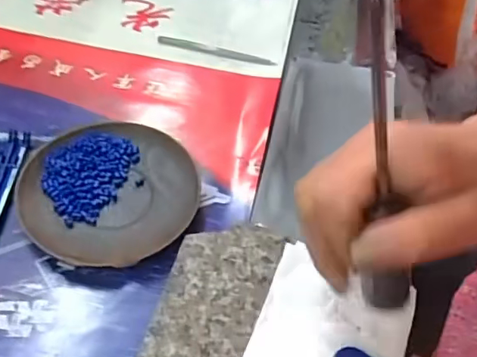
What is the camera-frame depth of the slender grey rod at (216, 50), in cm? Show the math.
Opposite edges: (157, 38), (276, 64)
Real size across the view ≈ 11.0 cm
Apparent size = sqrt((276 - 157)^2 + (64 - 38)^2) = 122 px
Focal length ≈ 510 px
Depth = focal length * real size / apparent size = 510 * 11.0 / 122 = 46.0 cm
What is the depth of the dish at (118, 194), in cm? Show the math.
Opposite edges: (13, 197), (200, 196)
Real size across the view ≈ 12.5 cm
Apparent size = sqrt((200 - 13)^2 + (197 - 196)^2) = 187 px
Depth = focal length * real size / apparent size = 510 * 12.5 / 187 = 34.1 cm
